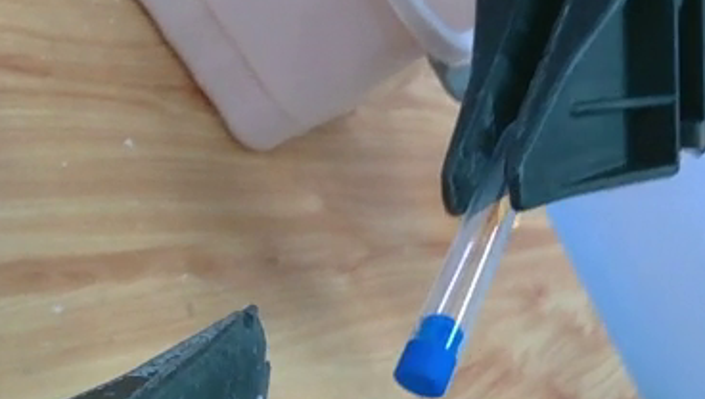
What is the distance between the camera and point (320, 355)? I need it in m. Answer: It's roughly 0.448 metres from the lens.
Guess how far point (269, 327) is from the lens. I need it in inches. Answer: About 16.9 inches from the camera.
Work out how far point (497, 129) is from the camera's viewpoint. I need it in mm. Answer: Close to 227 millimetres.
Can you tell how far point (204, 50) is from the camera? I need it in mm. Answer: That's 471 millimetres.
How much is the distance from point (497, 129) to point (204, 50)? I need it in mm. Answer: approx 276 millimetres
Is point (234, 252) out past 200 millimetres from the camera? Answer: Yes
